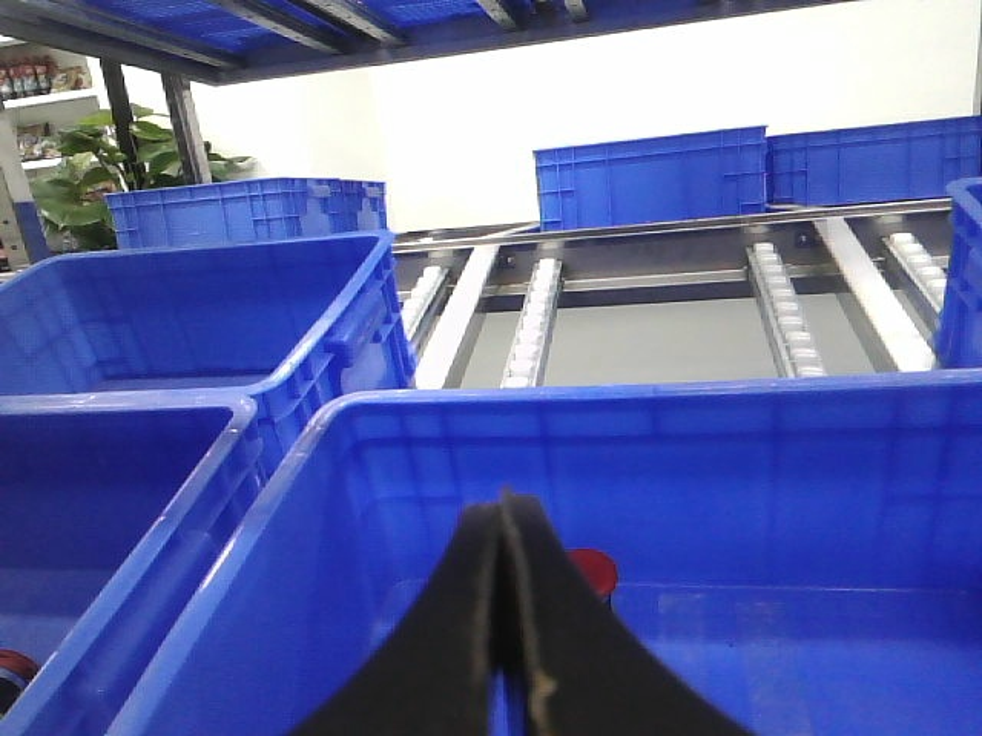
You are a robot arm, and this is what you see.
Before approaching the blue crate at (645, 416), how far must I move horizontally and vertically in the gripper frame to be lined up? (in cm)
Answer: It's 9.2 centimeters right and 12.3 centimeters down.
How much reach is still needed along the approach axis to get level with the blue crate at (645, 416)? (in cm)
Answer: 30.7 centimeters in the pointing direction.
